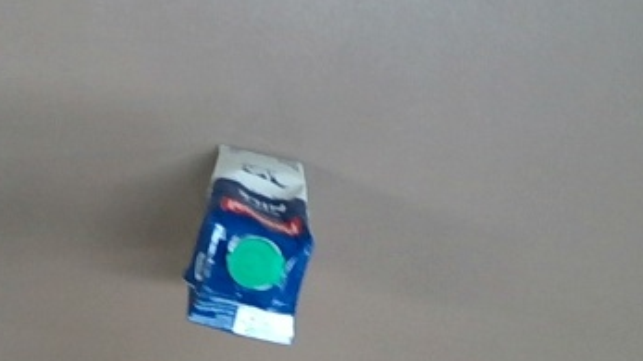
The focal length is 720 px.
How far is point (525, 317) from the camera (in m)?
0.658
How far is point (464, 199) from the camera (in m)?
0.639
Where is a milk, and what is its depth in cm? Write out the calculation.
Position in the image: (249, 265)
Edge pixels: (201, 233), (308, 257)
Size in the image = √((308 - 201)² + (257 - 233)²) = 110 px
Actual size ≈ 6.9 cm
Distance = focal length · actual size / size in the image = 720 · 6.9 / 110 = 45.2 cm
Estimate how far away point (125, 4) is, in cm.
61.4
